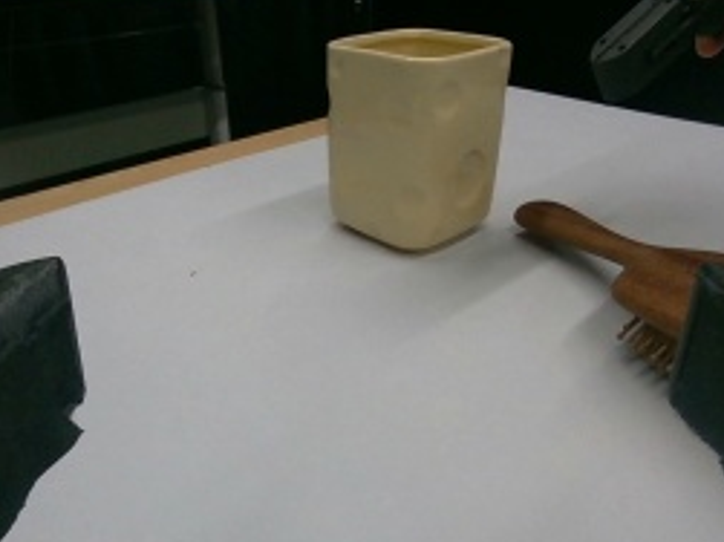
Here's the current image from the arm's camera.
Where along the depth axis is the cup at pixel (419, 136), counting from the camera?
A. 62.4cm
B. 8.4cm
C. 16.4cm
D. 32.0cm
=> D
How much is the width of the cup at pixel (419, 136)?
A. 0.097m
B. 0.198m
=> A
